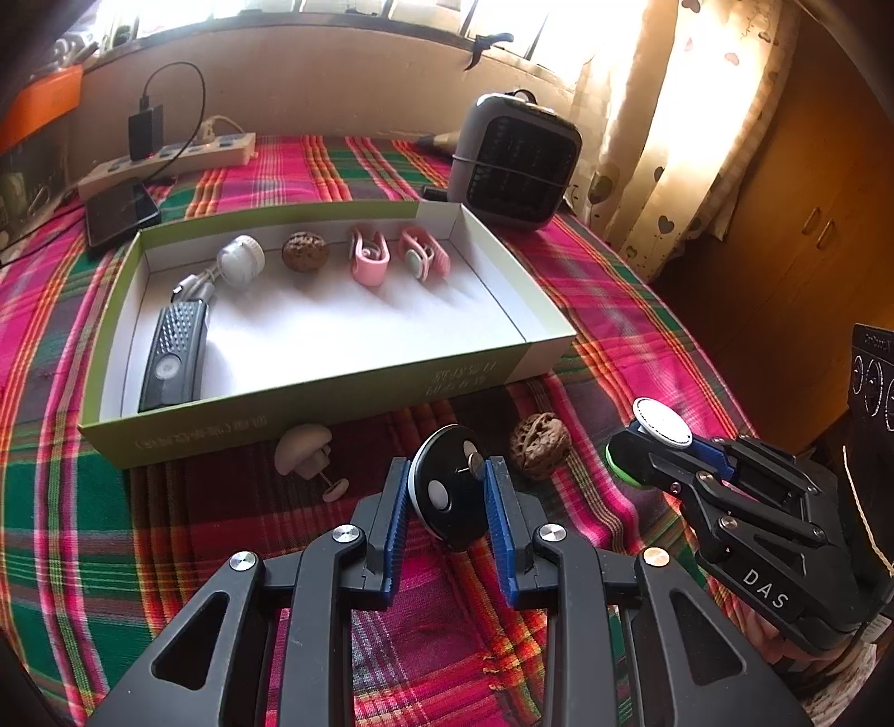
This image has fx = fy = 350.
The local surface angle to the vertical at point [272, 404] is 2 deg.
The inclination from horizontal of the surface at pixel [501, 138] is 84 deg.
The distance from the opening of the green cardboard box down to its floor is 1.4 in.
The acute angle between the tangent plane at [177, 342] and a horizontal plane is 5 deg.
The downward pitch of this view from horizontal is 46 deg.
